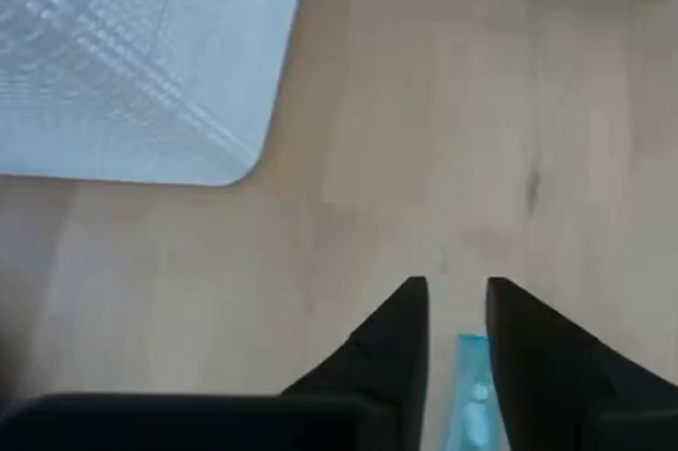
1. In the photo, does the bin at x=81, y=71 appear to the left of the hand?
Yes
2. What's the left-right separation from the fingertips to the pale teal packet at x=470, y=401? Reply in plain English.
15 millimeters to the right to line up with the pale teal packet at x=470, y=401.
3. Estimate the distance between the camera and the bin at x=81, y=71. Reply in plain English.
About 147 millimeters from the camera.
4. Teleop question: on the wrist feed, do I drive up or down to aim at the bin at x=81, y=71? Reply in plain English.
Should be up.
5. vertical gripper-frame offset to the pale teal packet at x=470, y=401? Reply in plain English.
Around 83 millimeters down, I think.
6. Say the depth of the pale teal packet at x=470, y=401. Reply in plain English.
Somewhere near 198 millimeters.
